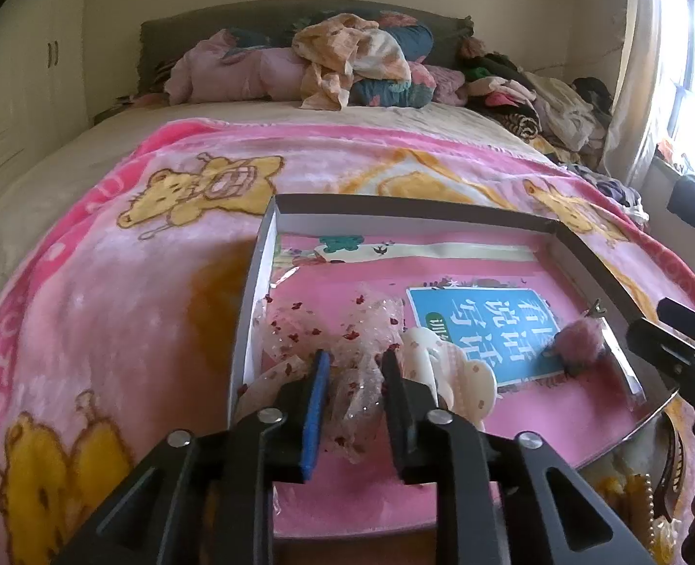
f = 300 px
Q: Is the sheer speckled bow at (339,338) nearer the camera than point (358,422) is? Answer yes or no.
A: no
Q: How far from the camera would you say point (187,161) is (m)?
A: 0.377
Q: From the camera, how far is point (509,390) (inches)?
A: 5.9
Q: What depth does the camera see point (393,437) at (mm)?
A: 75
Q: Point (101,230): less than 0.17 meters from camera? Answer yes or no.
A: no
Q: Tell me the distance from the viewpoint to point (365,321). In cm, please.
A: 14.3
